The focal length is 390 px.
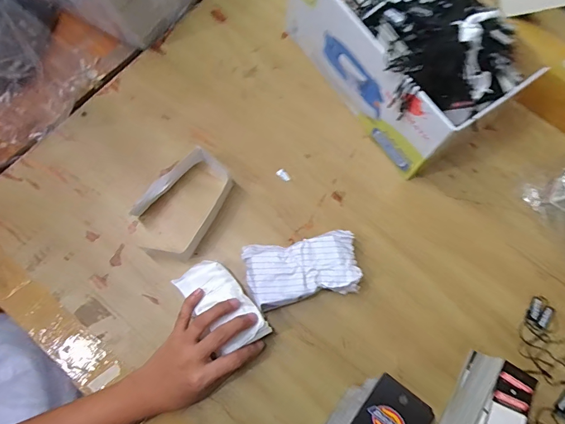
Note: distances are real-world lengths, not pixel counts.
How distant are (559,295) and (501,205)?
12.0 centimetres

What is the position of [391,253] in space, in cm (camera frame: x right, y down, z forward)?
(13.1, 5.0, 46.5)

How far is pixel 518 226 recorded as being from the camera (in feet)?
1.525

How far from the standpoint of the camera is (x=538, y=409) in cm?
41.8

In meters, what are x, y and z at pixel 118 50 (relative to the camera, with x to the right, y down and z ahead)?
(-0.225, -0.221, 0.533)

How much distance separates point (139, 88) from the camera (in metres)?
0.515

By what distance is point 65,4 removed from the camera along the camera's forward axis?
1.792ft

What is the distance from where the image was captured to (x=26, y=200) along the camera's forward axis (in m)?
0.472

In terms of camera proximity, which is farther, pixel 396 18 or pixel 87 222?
pixel 87 222

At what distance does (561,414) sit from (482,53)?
15.11 inches

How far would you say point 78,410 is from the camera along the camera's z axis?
367 millimetres

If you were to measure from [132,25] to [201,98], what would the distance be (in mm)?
123

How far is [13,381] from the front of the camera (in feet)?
2.640

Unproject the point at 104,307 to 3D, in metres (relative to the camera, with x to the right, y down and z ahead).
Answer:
(-0.199, 0.107, 0.434)

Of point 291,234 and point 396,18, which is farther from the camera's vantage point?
point 291,234

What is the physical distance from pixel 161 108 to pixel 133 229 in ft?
0.537

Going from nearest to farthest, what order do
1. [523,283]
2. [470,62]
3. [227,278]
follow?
1. [470,62]
2. [227,278]
3. [523,283]

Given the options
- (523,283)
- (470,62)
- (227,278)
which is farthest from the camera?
(523,283)

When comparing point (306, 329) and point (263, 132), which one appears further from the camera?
point (263, 132)

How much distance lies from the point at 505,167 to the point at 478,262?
0.134 m

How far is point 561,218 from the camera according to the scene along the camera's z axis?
44.1cm

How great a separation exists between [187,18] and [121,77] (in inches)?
5.11

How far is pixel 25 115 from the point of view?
0.504 meters
